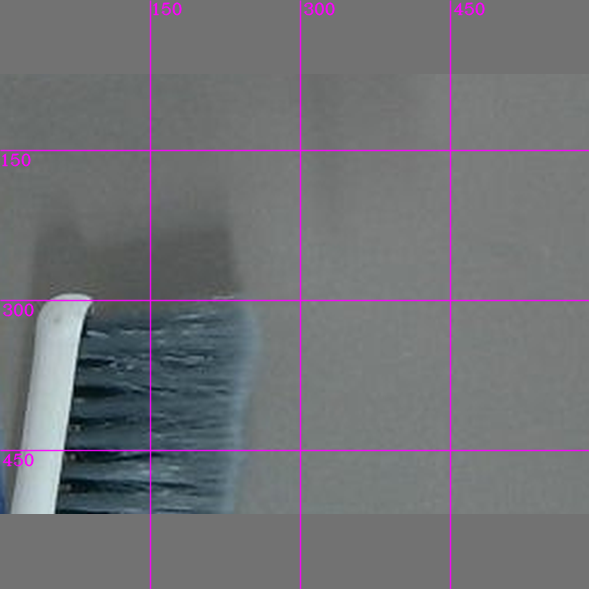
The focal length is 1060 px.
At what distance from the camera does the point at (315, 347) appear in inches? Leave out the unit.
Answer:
12.5
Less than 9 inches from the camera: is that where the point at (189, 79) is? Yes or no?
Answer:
No
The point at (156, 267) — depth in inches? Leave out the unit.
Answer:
12.0
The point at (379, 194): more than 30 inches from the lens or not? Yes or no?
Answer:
No
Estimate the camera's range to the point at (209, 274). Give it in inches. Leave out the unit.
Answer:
12.2
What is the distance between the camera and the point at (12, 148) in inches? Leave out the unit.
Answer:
11.5
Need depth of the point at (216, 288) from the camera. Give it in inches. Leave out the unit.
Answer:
12.2
